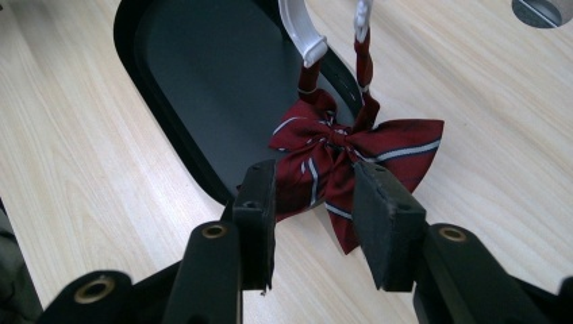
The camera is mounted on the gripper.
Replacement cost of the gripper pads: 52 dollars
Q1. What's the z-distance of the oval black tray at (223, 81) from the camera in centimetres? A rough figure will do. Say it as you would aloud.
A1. Twenty-nine centimetres.

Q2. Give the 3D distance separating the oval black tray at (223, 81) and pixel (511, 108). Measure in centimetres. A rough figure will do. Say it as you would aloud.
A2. Twenty-five centimetres.

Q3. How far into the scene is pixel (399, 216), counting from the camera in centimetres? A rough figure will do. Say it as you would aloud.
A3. Seven centimetres.

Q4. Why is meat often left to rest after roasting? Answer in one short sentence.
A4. Resting helps the meat keep its juices when it is cut.

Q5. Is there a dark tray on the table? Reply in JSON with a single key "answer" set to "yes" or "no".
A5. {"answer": "yes"}

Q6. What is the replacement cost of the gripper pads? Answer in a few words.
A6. 52 dollars

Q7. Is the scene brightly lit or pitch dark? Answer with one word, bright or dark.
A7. Bright

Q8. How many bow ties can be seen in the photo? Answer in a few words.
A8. One bow tie

